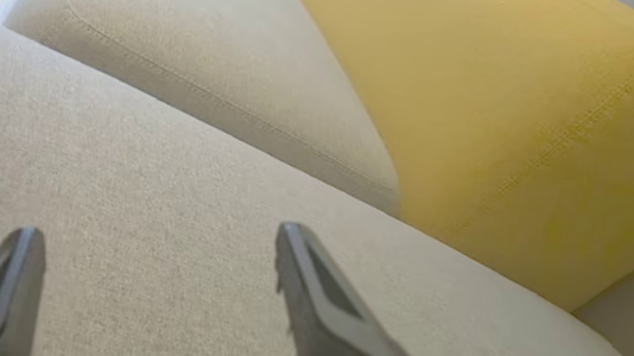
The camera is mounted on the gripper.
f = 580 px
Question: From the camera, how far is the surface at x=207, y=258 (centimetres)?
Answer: ~33.9 centimetres

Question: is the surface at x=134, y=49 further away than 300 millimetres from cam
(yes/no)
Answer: yes

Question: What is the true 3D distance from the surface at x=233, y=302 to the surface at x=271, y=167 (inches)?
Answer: ~7.8 inches

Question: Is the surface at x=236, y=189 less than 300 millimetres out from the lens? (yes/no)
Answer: no

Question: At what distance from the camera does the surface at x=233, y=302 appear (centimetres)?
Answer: ~32.5 centimetres

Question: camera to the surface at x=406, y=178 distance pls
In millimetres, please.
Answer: ~940 millimetres

